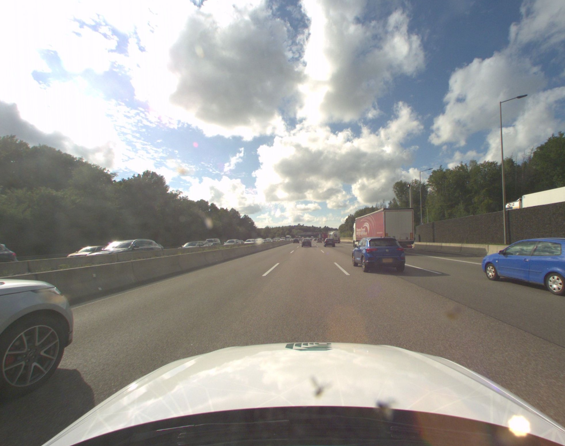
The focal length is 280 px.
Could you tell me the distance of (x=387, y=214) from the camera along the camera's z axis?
72.0 ft

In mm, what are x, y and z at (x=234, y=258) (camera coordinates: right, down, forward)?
(-3871, 2841, 23008)

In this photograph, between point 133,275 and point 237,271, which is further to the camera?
point 237,271

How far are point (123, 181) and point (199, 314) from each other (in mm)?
69220

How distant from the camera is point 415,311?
5.29 meters

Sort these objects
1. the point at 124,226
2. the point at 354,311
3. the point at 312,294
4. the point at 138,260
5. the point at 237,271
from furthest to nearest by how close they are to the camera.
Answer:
the point at 124,226 > the point at 237,271 > the point at 138,260 > the point at 312,294 > the point at 354,311

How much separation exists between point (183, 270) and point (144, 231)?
173ft

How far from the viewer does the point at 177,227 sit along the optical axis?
75020 millimetres

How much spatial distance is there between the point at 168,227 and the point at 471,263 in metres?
67.2

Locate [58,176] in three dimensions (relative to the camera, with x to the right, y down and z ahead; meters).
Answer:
(-52.30, -10.60, 70.84)

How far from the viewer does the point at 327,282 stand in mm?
9437

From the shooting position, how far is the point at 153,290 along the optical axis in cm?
889

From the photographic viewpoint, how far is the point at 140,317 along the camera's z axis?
569 centimetres

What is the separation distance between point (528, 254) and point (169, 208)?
76867 mm

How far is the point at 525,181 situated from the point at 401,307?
310 feet

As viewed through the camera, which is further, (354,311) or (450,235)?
(450,235)

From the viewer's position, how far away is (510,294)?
6.63m

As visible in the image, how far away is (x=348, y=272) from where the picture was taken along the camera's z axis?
11.8 metres

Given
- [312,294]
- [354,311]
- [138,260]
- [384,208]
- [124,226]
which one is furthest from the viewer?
[124,226]

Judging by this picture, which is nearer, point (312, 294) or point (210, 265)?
point (312, 294)

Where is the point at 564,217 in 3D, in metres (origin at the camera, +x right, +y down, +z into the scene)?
(18.36, -0.37, 16.83)

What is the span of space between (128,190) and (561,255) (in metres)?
68.0

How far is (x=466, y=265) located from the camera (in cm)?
1356
